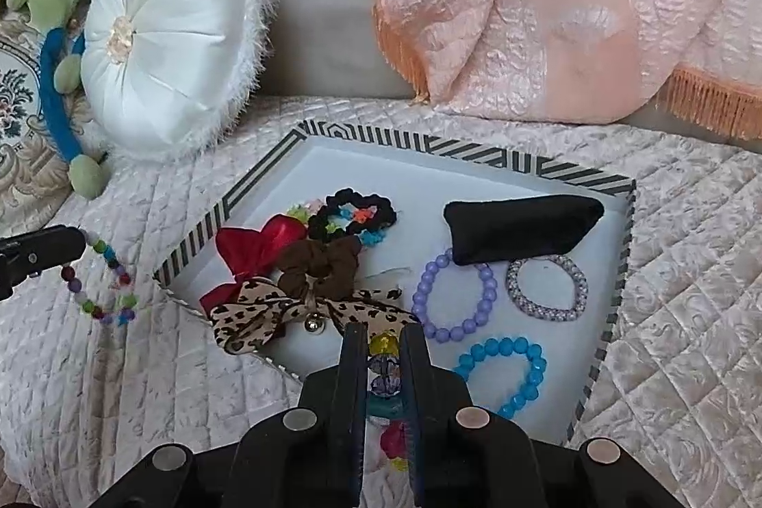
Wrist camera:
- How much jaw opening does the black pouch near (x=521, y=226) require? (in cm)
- The black pouch near (x=521, y=226): about 4.3 centimetres.
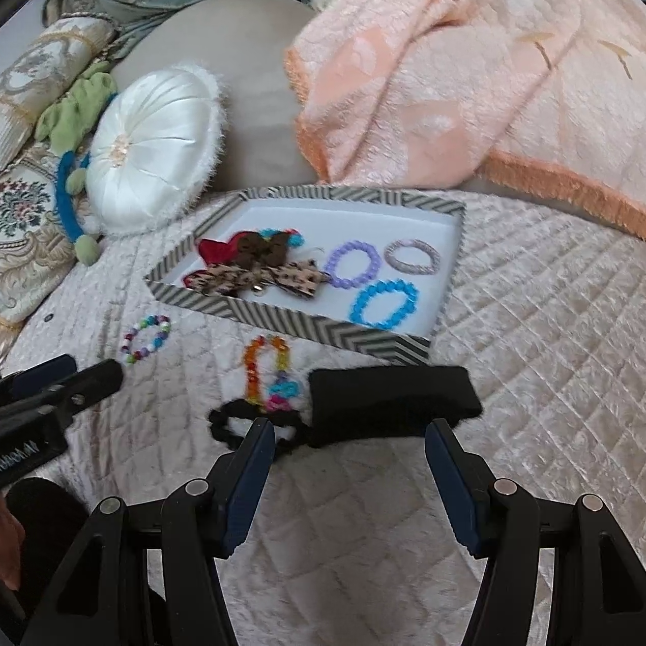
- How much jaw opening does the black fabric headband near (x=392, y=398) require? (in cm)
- The black fabric headband near (x=392, y=398): about 4.6 centimetres.
